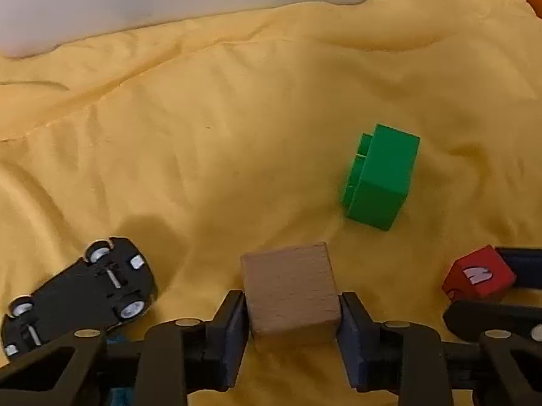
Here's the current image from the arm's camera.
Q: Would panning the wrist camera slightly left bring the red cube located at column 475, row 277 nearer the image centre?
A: no
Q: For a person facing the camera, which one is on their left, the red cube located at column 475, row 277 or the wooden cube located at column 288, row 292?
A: the red cube
